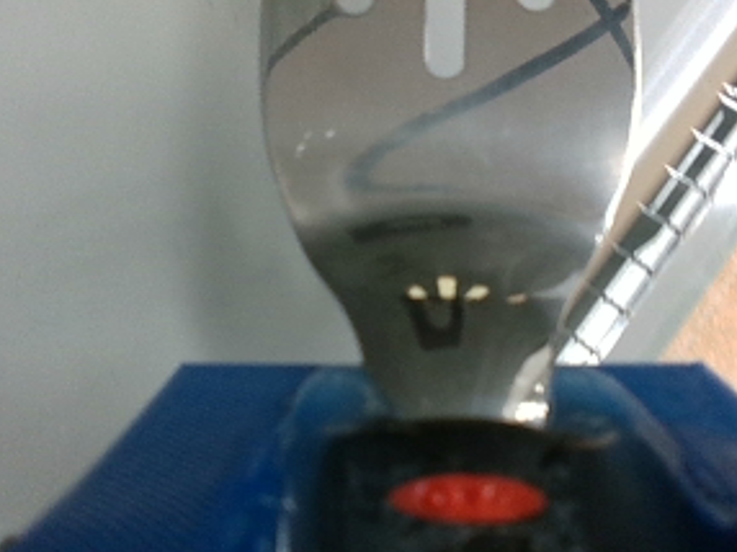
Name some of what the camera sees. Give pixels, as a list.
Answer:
- metal spatula [447, 140]

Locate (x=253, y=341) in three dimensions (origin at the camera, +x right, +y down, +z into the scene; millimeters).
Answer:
(-25, 13, 167)

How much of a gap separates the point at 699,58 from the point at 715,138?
140 mm

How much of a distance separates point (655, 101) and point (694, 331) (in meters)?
0.26

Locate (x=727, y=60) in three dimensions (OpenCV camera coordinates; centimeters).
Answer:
(8.3, -5.0, 18.0)

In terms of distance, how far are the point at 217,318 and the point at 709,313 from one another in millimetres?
311

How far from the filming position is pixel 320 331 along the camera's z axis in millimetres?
166

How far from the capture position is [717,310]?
0.40 m

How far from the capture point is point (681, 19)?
176 millimetres

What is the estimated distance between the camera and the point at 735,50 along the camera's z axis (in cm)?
18.0

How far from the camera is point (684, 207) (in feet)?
0.99

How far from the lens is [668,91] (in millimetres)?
173

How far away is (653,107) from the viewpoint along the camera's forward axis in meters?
0.17

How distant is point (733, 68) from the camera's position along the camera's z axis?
0.18m

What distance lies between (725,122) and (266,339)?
22.1 cm
